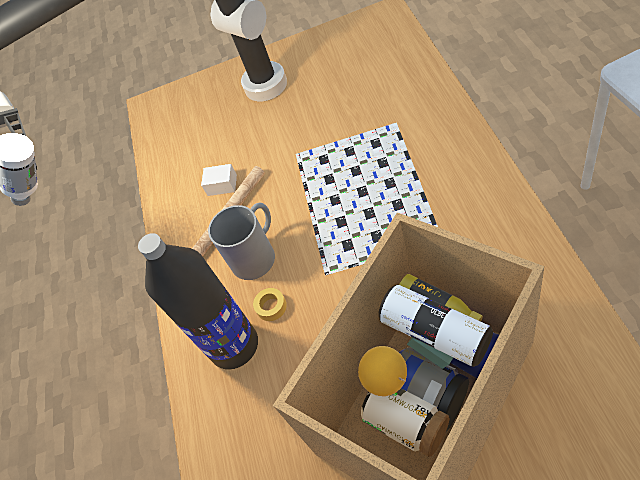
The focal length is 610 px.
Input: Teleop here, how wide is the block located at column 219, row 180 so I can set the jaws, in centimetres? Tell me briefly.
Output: Around 6.8 cm across.
